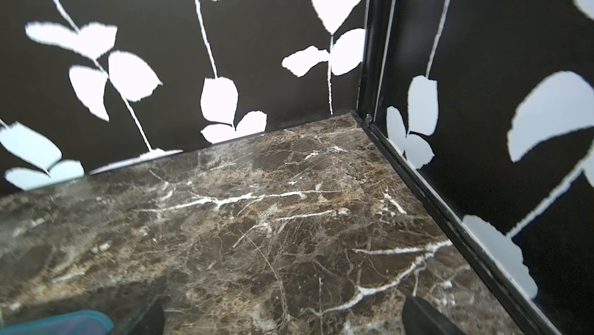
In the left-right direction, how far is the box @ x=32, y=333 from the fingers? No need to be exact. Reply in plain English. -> 25 cm left, more or less.
